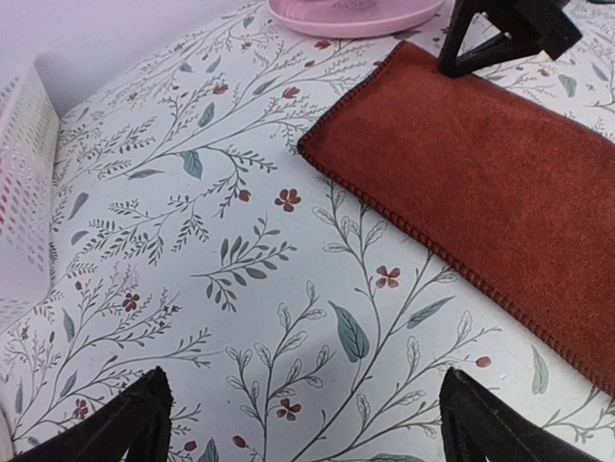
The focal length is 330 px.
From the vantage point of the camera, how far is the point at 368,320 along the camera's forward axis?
162mm

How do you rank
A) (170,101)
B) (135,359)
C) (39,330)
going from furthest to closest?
1. (170,101)
2. (39,330)
3. (135,359)

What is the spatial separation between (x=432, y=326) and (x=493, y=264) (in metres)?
0.048

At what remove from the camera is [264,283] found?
184mm

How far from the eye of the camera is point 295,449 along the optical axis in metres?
0.138

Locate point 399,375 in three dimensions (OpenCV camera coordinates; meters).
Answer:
(0.047, 0.074, 0.146)

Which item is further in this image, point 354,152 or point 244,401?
point 354,152

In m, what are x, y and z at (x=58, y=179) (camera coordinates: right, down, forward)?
(-0.272, -0.051, 0.289)

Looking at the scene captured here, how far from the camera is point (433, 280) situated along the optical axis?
0.537 ft

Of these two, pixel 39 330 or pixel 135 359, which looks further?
pixel 39 330

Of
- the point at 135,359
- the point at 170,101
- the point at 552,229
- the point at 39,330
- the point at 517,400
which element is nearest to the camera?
the point at 517,400

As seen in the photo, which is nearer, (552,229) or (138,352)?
(552,229)

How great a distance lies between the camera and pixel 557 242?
14.8 cm

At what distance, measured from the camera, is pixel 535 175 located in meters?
0.168

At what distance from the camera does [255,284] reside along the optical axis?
0.185 metres

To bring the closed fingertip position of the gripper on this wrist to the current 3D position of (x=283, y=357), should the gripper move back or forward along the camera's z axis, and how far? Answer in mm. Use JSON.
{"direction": "forward", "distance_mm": 69}

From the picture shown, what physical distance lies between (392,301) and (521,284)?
72mm

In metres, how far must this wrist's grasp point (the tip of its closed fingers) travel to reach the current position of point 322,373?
0.066

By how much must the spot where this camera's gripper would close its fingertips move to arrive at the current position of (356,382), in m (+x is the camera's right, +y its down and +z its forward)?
(0.025, 0.026, 0.055)

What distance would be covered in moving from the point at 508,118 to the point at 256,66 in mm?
226

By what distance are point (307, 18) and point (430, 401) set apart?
0.352 m

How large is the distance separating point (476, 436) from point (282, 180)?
18.1 centimetres

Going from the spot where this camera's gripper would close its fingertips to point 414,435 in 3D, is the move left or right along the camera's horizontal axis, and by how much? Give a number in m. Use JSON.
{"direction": "right", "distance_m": 0.053}

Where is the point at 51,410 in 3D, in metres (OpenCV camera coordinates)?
(-0.193, 0.140, 0.170)

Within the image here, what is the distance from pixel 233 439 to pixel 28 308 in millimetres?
209

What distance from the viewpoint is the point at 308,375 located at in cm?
15.5

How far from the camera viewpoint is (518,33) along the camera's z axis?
0.146 meters
